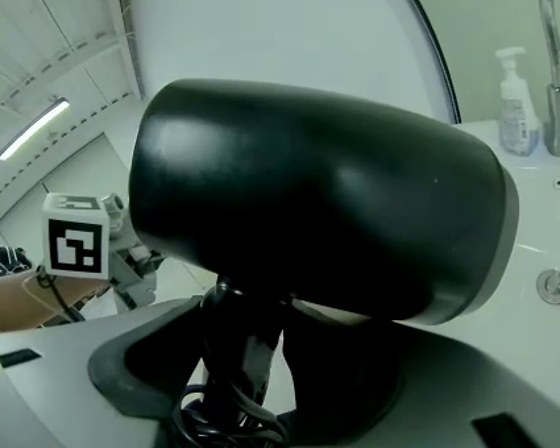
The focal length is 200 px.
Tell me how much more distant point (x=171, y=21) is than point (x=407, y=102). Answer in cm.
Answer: The camera's distance to point (x=171, y=21) is greater than its distance to point (x=407, y=102) by 34.5 cm.
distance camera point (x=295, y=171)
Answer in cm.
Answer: The picture puts point (x=295, y=171) at a depth of 6.2 cm.
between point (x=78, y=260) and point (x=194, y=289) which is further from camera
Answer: Of point (x=78, y=260) and point (x=194, y=289), the camera is farther from point (x=194, y=289).
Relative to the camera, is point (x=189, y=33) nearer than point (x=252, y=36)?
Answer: No.
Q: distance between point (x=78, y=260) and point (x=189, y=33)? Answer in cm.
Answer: Measured point to point, point (x=78, y=260) and point (x=189, y=33) are 126.9 cm apart.
